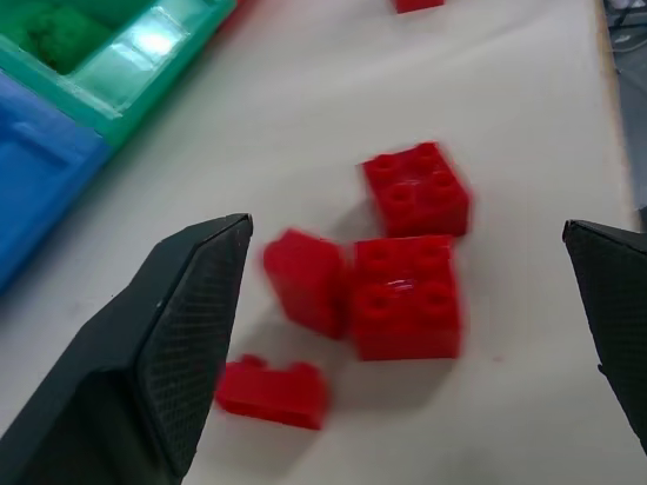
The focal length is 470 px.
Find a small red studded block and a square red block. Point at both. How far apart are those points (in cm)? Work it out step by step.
Small red studded block: pixel (404, 309), depth: about 12.9 cm
Square red block: pixel (304, 266), depth: about 13.5 cm
Offset in the image plane: about 3.1 cm
Depth offset = 13.5 - 12.9 = 0.6 cm
Total distance = sqrt(offset in the image plane^2 + depth offset^2) = sqrt(3.1^2 + 0.6^2) = 3.2 cm
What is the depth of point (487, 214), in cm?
16.9
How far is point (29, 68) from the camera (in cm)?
17.9
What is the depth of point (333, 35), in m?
0.275
